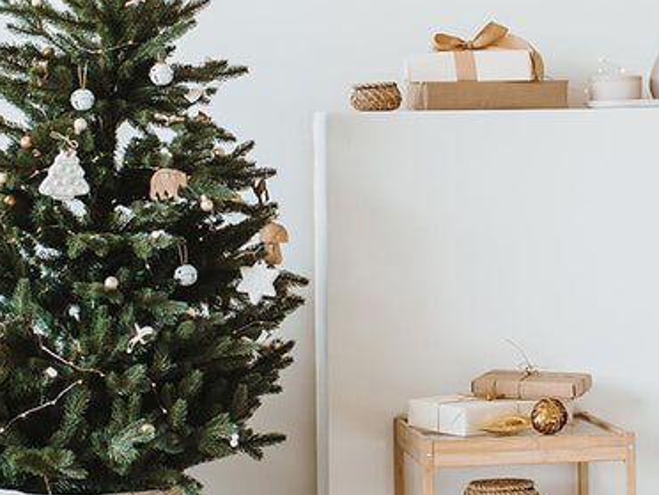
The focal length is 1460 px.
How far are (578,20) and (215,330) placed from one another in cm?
130

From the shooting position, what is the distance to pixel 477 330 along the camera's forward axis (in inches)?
122

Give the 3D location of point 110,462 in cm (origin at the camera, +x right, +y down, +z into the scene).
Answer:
(-37, 37, 255)

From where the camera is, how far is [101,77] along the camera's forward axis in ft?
8.76

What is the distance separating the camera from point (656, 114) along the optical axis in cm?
312

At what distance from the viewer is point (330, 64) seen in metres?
3.37

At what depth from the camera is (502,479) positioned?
294 centimetres

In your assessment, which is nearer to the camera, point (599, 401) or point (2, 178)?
point (2, 178)

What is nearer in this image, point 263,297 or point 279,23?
point 263,297

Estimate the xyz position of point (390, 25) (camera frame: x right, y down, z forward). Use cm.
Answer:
(14, -51, 338)

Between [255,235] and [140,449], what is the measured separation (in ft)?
1.58

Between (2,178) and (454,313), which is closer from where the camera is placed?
(2,178)

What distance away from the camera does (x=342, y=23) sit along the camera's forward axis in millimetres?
3369

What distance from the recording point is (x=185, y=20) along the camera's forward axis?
2661mm

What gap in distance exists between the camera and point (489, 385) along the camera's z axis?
2.94 m

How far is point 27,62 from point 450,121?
892mm

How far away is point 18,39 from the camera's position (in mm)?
3370

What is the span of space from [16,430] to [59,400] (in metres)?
0.09

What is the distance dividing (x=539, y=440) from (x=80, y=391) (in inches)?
33.4

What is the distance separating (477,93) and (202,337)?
904 mm

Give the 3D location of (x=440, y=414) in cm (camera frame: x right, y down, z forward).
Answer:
(22, 32, 283)
